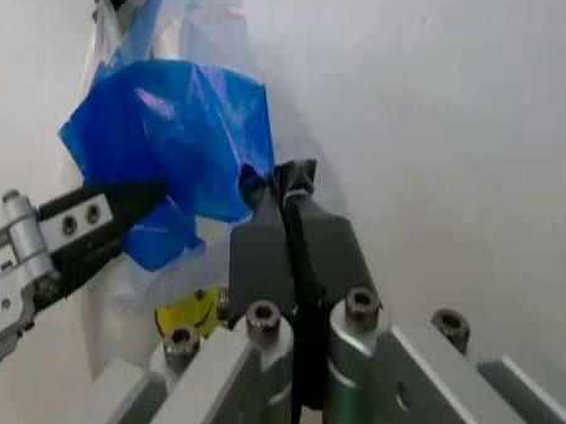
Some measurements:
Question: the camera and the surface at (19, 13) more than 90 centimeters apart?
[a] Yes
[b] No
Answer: [b]

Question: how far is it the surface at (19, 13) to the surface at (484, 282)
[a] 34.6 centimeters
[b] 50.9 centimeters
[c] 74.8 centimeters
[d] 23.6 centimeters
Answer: [b]

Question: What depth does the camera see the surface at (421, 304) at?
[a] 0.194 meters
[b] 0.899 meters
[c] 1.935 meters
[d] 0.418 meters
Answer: [d]

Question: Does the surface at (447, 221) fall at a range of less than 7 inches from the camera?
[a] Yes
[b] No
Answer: [b]

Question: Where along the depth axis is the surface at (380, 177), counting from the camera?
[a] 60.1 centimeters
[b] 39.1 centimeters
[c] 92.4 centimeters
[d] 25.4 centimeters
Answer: [b]

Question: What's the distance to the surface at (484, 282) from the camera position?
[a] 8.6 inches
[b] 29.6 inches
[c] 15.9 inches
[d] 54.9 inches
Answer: [c]

